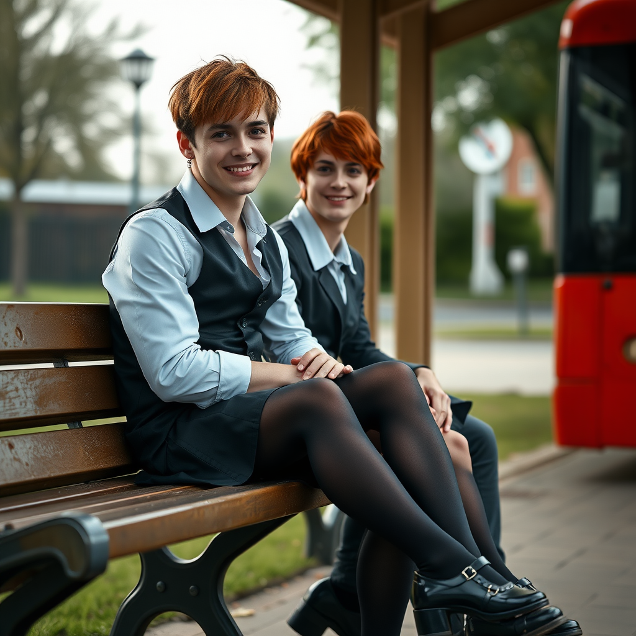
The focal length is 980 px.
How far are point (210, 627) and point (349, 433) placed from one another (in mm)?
710

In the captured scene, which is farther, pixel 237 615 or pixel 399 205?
pixel 399 205

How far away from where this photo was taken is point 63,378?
103 inches

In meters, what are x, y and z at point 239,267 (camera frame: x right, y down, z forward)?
(-0.22, -0.14, 2.73)

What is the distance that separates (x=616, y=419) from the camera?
596cm

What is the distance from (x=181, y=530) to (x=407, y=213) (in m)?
3.41

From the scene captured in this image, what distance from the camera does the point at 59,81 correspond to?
68.7ft

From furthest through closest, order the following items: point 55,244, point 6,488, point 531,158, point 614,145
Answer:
point 531,158
point 55,244
point 614,145
point 6,488

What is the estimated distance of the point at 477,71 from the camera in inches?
750

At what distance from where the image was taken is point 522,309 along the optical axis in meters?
23.5

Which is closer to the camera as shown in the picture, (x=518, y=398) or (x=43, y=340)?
(x=43, y=340)

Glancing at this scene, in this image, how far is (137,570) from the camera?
13.5ft

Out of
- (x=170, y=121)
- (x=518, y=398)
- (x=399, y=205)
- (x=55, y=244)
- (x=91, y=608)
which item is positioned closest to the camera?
(x=170, y=121)

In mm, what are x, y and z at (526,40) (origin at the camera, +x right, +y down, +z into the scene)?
(3780, -5027, 17781)

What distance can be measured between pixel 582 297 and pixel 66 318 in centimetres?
412

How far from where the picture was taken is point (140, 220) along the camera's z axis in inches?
101

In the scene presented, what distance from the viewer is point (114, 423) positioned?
2.76m

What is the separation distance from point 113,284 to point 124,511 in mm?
688

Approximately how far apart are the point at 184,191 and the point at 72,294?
88.4 ft

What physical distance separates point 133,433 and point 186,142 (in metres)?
0.83

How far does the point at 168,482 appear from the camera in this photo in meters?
2.56

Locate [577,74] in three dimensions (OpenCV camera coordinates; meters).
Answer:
(1.65, -1.55, 6.24)

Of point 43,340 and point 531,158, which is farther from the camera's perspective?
point 531,158
